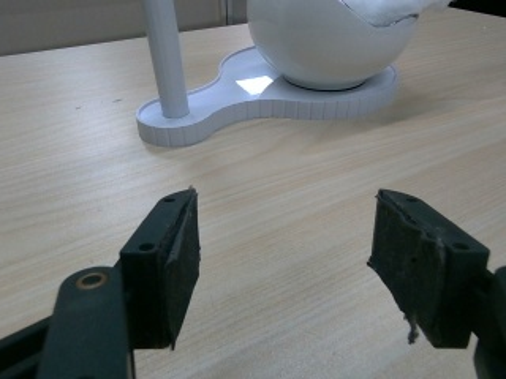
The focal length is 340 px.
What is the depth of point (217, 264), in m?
0.156
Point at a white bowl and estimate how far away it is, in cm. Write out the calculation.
Position in the image: (328, 51)
Edges: (256, 45), (405, 45)
Span in the image = 405 - 256 = 149 px
Actual span ≈ 11.2 cm
Distance = focal length × actual span / span in the image = 340 × 11.2 / 149 = 25.6 cm
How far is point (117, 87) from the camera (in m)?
0.324
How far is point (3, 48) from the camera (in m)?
1.236
